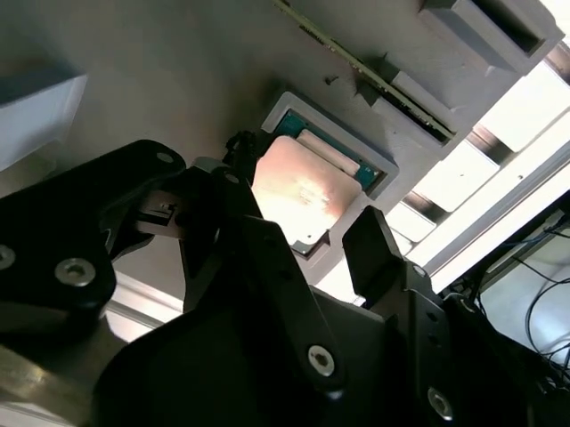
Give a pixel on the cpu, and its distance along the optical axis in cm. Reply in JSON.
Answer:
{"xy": [303, 190], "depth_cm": 14.6}

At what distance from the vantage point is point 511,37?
11.1 cm

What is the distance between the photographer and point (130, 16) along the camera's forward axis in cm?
12.8

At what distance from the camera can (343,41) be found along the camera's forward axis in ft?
0.426

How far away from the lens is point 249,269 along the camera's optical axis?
0.268 feet

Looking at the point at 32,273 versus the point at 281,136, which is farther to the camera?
the point at 281,136

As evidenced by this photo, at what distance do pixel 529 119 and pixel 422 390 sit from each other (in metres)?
0.137

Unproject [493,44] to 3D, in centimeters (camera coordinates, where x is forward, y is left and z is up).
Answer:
(10.9, -6.6, 5.2)

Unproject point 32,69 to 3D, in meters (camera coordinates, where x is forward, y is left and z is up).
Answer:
(0.138, 0.100, 0.056)

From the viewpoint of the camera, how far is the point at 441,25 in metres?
0.125

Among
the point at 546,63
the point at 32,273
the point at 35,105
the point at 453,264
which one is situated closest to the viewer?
the point at 32,273

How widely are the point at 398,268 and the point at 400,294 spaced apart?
0.062 ft

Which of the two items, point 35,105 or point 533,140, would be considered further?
point 533,140

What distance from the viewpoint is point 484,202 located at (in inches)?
6.85

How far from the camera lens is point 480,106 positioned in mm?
142

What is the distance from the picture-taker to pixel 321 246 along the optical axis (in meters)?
0.165

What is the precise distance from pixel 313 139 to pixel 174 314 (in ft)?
0.489

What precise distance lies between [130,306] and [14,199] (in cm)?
16.3
